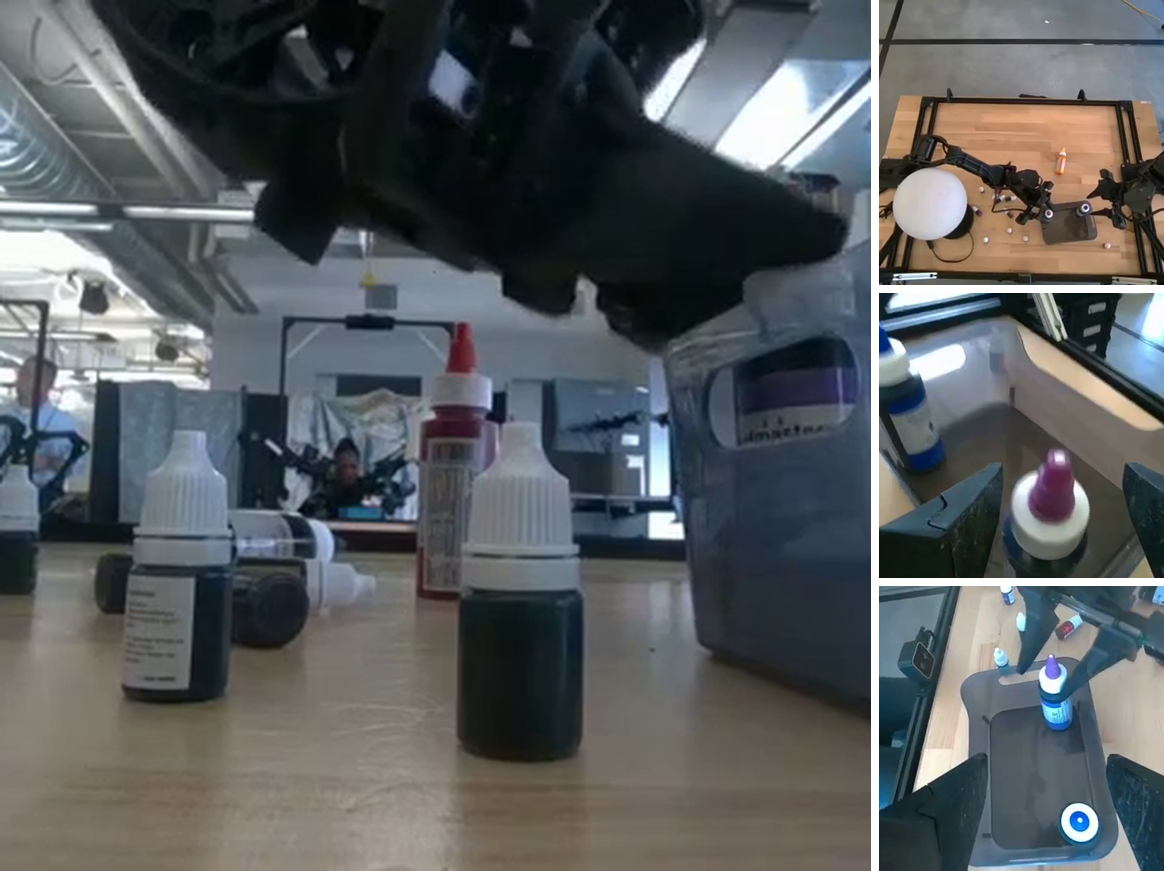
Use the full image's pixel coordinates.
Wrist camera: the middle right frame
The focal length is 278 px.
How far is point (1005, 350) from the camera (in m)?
0.248
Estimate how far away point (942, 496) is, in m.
0.076
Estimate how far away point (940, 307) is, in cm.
41.5
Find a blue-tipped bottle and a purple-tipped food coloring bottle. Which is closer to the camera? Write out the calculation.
Blue-tipped bottle: at (895, 391), depth ≈ 16.9 cm
Purple-tipped food coloring bottle: at (1049, 498), depth ≈ 8.6 cm
Compare the depths: 8.6 < 16.9
Closer to the camera: purple-tipped food coloring bottle
